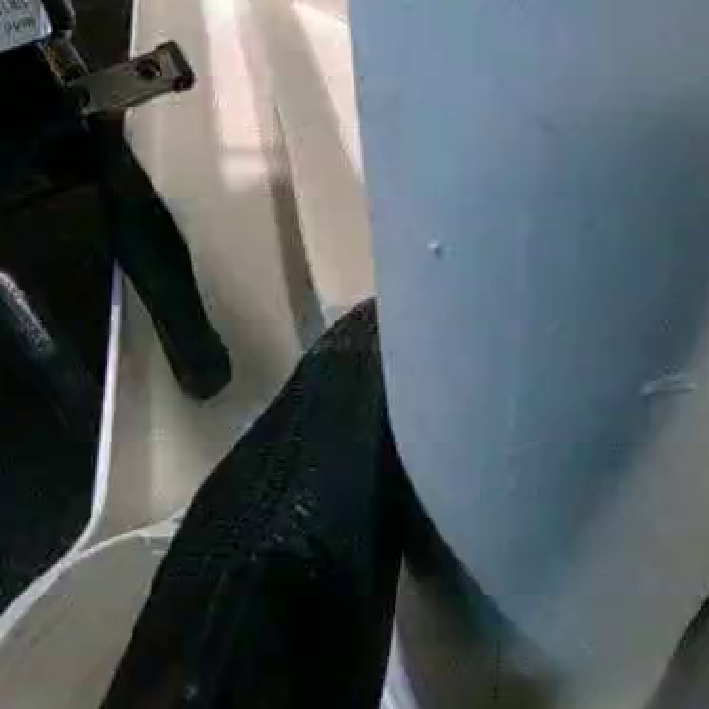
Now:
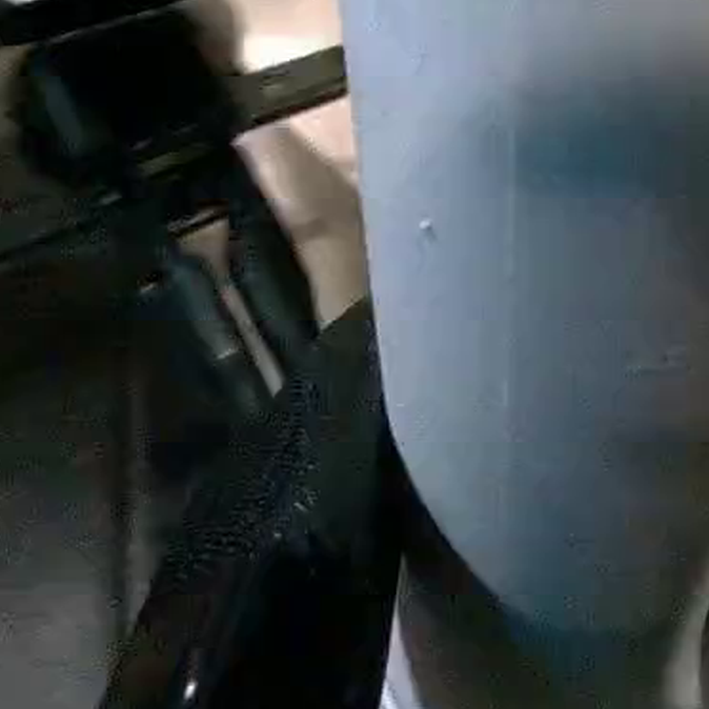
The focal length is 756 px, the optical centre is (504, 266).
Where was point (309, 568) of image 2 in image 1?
on the gripper
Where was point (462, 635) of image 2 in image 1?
on the gripper
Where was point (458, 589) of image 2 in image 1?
on the gripper
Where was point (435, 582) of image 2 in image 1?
on the gripper
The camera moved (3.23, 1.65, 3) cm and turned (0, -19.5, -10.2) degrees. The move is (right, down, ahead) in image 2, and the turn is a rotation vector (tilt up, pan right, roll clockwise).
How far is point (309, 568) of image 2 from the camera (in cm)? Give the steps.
Same point in image 1: it moves with the camera, so can't triangulate
Depth ~ 5.8 cm
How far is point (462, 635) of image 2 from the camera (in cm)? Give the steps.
Same point in image 1: it moves with the camera, so can't triangulate
Depth ~ 7.3 cm
